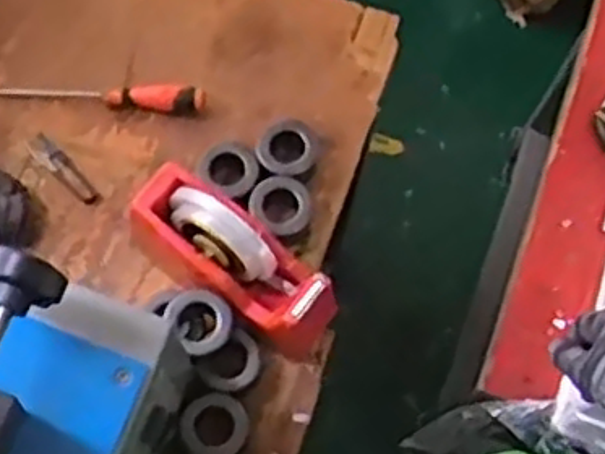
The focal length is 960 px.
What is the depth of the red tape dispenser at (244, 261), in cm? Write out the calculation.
Endpoints: (138, 192), (330, 327)
True size: about 21.4 cm
Size in the image = sqrt((330 - 138)^2 + (327 - 192)^2) = 235 px
Depth = focal length * true size / size in the image = 960 * 21.4 / 235 = 87.4 cm
